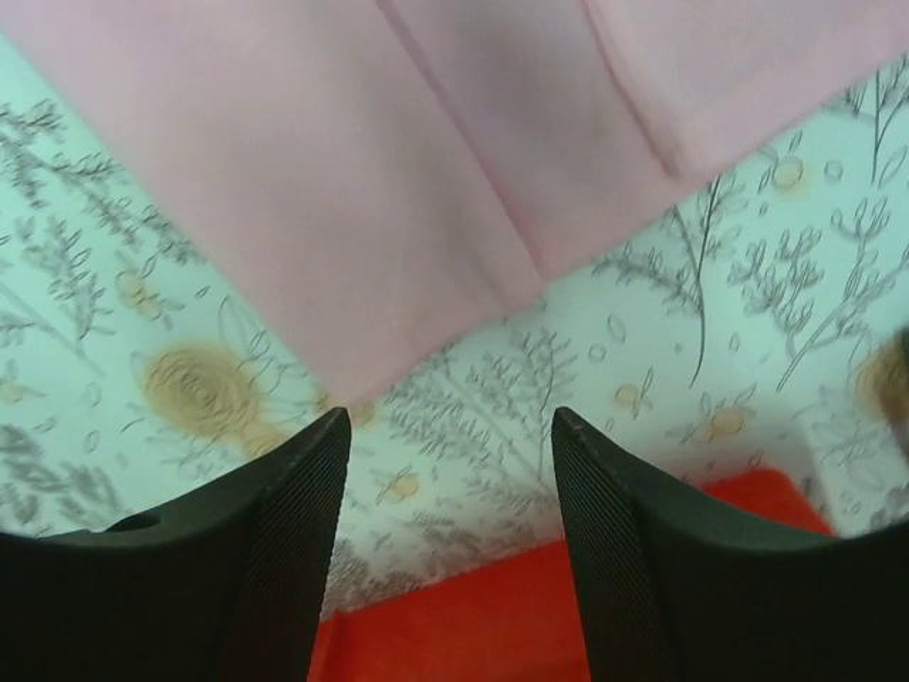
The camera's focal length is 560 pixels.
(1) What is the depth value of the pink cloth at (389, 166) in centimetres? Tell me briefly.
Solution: Seen from the camera, the pink cloth at (389, 166) lies at a depth of 17.1 cm.
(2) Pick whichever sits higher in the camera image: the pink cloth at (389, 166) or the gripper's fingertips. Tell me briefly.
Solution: The pink cloth at (389, 166) is higher in the camera image.
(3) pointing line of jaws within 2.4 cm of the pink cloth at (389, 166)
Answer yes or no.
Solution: no
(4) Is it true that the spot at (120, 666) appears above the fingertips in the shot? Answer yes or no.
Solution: No.
